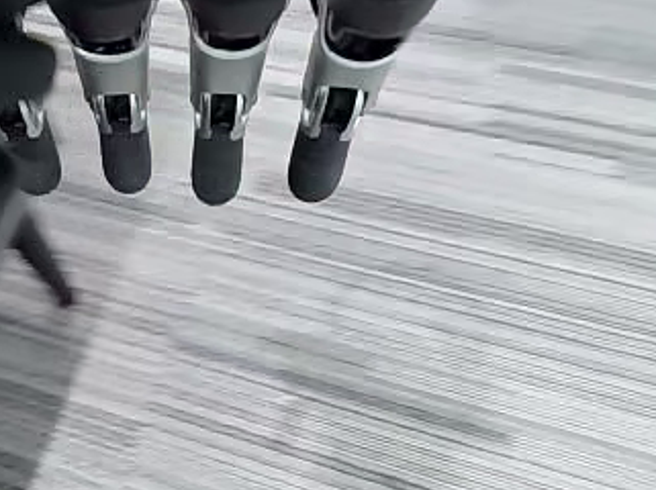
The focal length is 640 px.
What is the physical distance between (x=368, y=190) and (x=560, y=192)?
7.34 inches

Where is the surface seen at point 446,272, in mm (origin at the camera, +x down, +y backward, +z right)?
(30, -686, 112)

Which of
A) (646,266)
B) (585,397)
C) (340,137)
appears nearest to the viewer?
(340,137)

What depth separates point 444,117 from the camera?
0.772 metres

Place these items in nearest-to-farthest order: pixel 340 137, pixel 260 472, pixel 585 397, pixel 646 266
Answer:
pixel 340 137
pixel 260 472
pixel 585 397
pixel 646 266

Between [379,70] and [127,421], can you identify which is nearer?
[379,70]

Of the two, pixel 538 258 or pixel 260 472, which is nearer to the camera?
pixel 260 472

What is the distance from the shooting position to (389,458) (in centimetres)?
59.3

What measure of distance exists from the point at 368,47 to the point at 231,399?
0.509 m

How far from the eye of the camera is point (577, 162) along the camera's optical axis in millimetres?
759

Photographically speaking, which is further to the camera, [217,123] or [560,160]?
[560,160]

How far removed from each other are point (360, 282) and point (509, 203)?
0.173m

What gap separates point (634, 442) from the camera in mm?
626

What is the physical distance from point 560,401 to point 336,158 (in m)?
0.528

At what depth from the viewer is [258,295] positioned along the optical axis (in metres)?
0.654

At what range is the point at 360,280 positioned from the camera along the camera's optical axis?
0.672 meters

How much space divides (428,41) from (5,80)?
31.39 inches

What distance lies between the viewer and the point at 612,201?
0.740 m

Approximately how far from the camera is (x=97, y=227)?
67.2 cm

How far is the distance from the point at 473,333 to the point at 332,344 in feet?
0.429

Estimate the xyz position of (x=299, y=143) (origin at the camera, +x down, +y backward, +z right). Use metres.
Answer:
(-0.026, -0.176, -0.008)

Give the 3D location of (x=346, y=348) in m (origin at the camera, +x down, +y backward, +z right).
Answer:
(0.100, -0.638, 0.018)

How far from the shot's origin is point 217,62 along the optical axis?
0.150 meters
